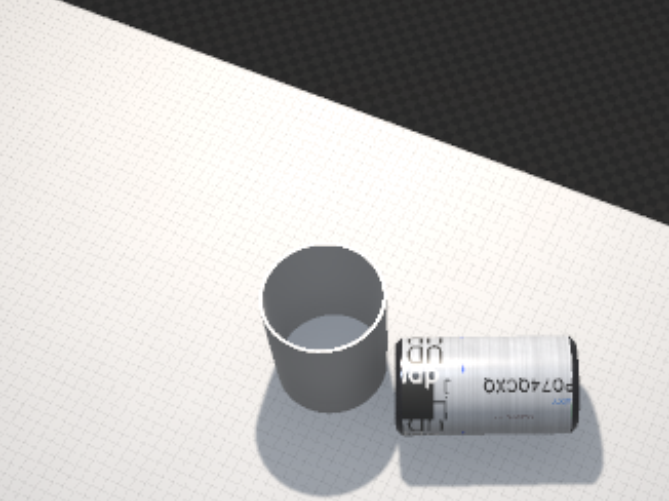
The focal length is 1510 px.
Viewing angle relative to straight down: 32°
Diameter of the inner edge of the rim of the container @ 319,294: 7.9cm
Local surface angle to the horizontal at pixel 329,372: 88°
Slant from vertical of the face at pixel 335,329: 90°
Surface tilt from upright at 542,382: 66°
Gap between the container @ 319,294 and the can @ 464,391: 0.6cm
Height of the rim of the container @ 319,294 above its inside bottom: 9.1cm
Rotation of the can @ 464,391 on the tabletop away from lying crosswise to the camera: 2°
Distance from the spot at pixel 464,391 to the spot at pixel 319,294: 13.8cm
